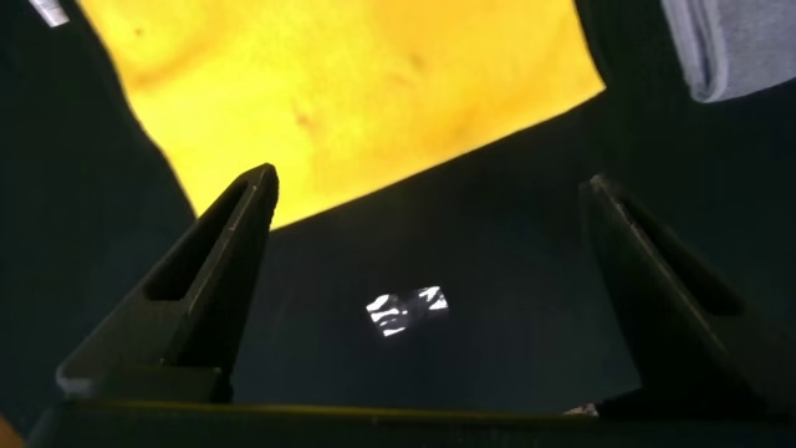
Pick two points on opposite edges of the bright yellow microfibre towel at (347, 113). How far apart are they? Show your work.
Physical span ≈ 28.9 cm
Endpoints: (136, 113), (557, 113)
Span in the image = 557 - 136 = 421 px
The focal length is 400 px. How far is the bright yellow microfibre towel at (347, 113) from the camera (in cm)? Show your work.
Distance = focal length * physical span / span in the image = 400 * 28.9 / 421 = 27.5 cm
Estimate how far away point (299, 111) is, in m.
0.271
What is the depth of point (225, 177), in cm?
29.4
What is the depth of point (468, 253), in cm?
29.3
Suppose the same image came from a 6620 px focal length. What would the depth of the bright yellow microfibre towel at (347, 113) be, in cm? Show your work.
Distance = focal length * physical span / span in the image = 6620 * 28.9 / 421 = 454.4 cm
